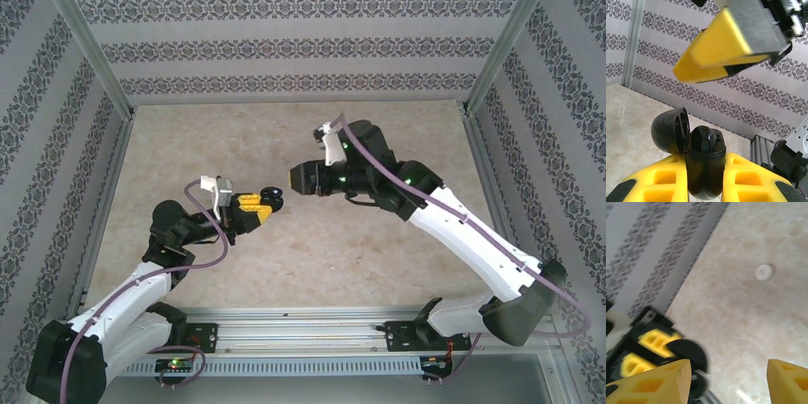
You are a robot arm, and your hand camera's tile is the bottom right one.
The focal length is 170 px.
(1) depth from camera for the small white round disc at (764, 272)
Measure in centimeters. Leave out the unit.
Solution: 45.6
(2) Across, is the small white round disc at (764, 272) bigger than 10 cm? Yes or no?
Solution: No
